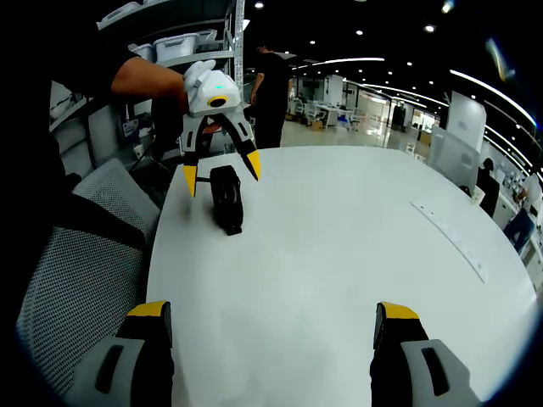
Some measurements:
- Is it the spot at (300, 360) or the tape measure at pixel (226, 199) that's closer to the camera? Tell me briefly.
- Going with the spot at (300, 360).
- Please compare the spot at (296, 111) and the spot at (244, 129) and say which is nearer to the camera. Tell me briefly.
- Closer: the spot at (244, 129)
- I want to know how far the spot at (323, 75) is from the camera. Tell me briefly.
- Around 4.284 m.
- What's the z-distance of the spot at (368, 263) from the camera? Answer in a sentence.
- It's 0.232 m away.
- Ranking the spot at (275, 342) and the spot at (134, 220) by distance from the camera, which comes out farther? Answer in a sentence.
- The spot at (134, 220) is the more distant one.
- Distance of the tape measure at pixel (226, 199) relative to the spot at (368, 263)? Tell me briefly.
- Roughly 0.237 m in a straight line.
